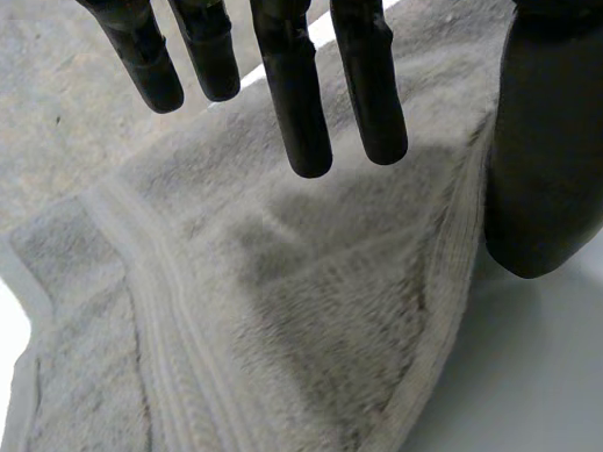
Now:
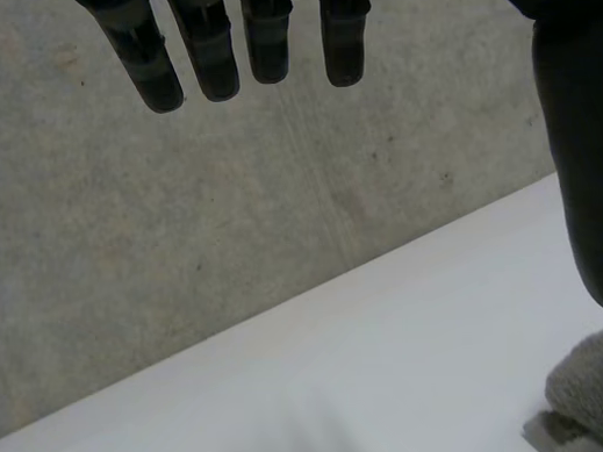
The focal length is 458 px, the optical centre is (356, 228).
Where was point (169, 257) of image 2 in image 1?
[16, 115]
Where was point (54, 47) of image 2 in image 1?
out of view
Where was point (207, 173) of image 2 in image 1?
[17, 4]
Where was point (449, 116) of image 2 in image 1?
out of view
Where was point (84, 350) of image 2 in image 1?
out of view
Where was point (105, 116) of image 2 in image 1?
out of view
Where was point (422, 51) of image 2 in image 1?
out of view
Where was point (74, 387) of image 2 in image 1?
out of view
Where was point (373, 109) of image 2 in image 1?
out of view
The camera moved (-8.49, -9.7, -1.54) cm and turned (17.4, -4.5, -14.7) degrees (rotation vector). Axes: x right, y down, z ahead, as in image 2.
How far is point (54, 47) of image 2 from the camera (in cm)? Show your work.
Same point in image 1: out of view, so can't triangulate
Depth by eye: about 55.8 cm
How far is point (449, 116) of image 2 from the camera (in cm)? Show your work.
Same point in image 1: out of view, so can't triangulate
Depth by eye: about 76.6 cm
